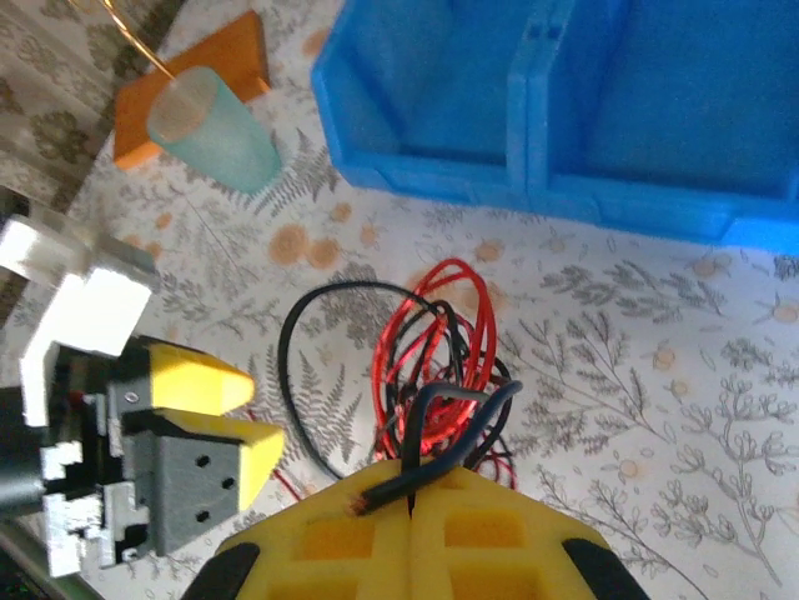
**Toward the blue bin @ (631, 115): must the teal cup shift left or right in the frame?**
Right

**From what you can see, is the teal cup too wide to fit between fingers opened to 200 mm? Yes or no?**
No

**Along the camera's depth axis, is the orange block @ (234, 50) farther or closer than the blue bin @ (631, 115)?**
Farther

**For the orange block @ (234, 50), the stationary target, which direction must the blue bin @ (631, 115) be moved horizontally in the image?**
Left

